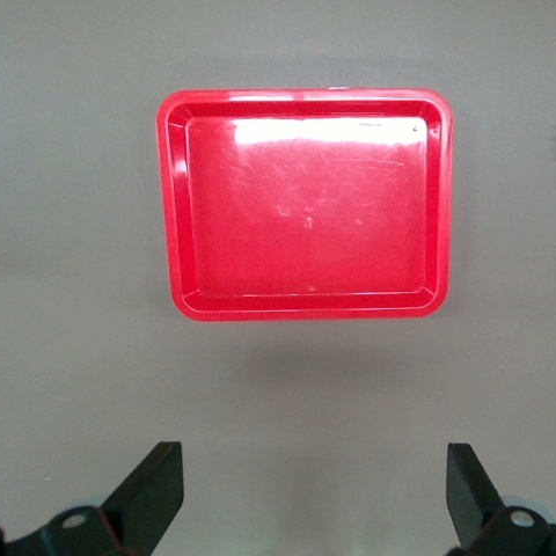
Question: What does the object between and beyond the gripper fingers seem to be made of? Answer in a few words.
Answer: Shiny plastic

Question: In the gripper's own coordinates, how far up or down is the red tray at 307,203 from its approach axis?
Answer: up 12.5 centimetres

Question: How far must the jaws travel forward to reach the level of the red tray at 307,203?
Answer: 39.1 centimetres

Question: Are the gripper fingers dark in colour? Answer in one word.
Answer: Yes

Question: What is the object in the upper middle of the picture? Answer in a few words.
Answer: A red rectangular tray

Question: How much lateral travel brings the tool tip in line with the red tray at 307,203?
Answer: left 3.5 centimetres

